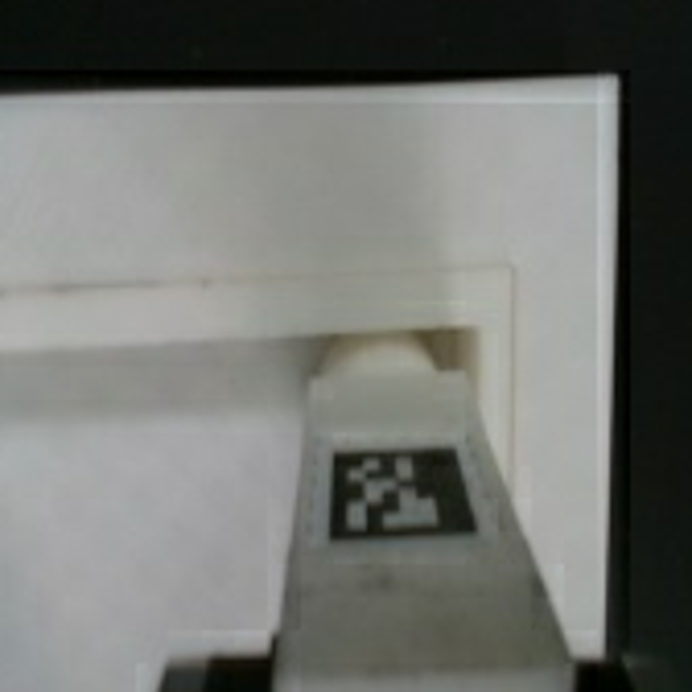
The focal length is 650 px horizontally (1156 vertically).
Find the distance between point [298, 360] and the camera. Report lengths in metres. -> 0.161 m
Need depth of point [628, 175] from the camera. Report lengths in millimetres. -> 158 mm
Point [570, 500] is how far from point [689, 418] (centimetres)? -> 5.0 cm
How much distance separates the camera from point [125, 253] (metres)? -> 0.131 m
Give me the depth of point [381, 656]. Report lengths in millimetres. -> 65 mm
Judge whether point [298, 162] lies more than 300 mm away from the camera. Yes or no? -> no
